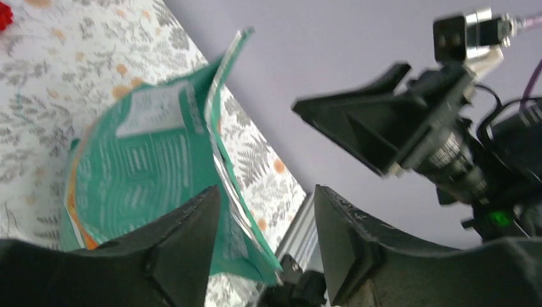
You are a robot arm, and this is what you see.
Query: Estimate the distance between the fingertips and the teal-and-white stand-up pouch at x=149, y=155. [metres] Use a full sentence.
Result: From the end effector fingertips to the teal-and-white stand-up pouch at x=149, y=155 it is 0.161 m.
